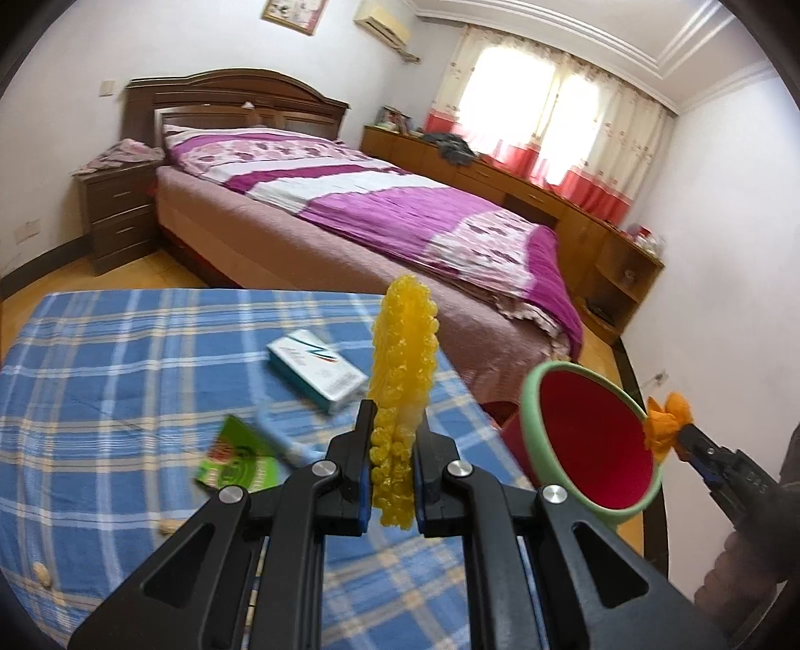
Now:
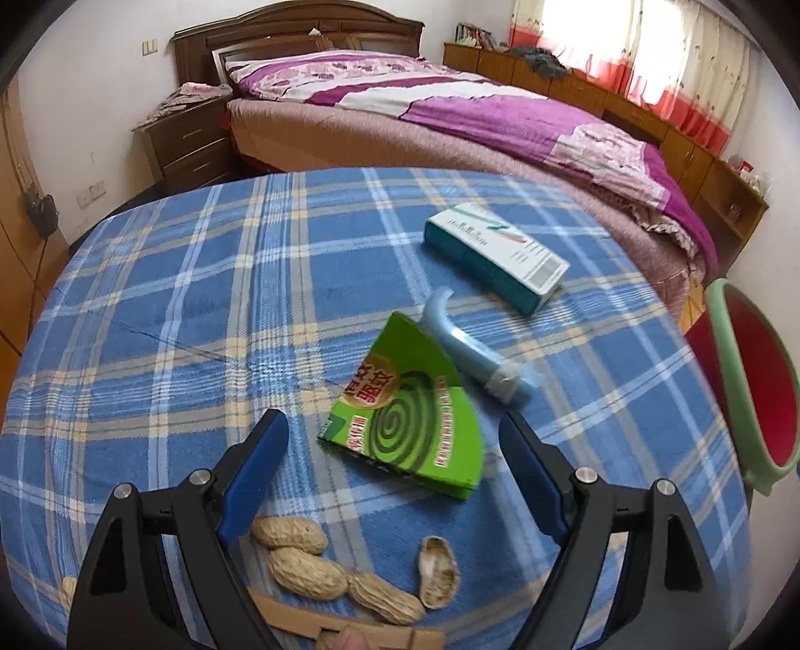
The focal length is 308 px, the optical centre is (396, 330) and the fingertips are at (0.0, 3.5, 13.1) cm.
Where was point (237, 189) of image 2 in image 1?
[150, 296]
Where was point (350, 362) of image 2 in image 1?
[212, 438]
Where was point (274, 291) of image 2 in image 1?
[171, 389]
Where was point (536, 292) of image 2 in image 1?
[328, 399]
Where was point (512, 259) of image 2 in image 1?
[318, 375]
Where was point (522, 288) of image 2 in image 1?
[319, 396]
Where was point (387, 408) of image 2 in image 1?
[228, 465]
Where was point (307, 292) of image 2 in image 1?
[191, 392]
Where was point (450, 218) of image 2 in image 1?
[283, 344]
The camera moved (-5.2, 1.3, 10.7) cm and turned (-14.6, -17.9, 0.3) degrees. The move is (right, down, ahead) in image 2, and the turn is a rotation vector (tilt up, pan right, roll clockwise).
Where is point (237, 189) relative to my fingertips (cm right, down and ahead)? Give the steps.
In image 1: (150, 296)
Lens distortion: too large to triangulate
Depth ≈ 24.2 cm
Right of the camera ≈ -15.1 cm
Down from the camera ≈ -13.5 cm
From the fingertips = (right, down, depth) - fingertips = (-15.1, -13.5, 24.2) - (0.0, 3.5, 13.1) = (-15.1, -17.0, 11.1) cm
Would closing now pinch that exact spot? no
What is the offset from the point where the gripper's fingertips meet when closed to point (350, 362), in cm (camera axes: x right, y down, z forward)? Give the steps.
In image 1: (212, 438)
Lens distortion: too large to triangulate
Depth ≈ 14.4 cm
Right of the camera = (x - centre x) * depth / focal length = (350 - 396) * 14.4 / 308 = -2.2 cm
Down from the camera = (y - centre y) * depth / focal length = (362 - 330) * 14.4 / 308 = 1.5 cm
From the fingertips = (right, down, depth) - fingertips = (-2.2, 1.5, 14.4) - (0.0, 3.5, 13.1) = (-2.2, -2.0, 1.3) cm
Would closing now pinch that exact spot? no
